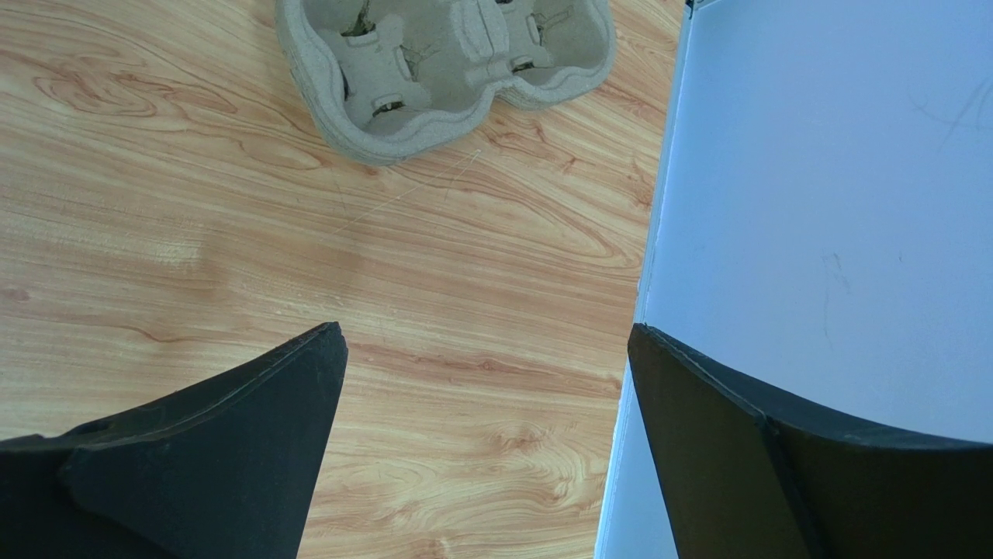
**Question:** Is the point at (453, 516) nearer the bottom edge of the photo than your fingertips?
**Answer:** Yes.

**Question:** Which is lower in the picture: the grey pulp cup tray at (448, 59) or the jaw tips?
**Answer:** In the picture, the jaw tips appear lower than the grey pulp cup tray at (448, 59).

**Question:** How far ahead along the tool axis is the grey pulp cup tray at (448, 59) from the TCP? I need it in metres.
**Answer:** 0.20 metres.

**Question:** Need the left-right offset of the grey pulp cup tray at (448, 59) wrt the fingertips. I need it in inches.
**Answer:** 1 inch to the left.

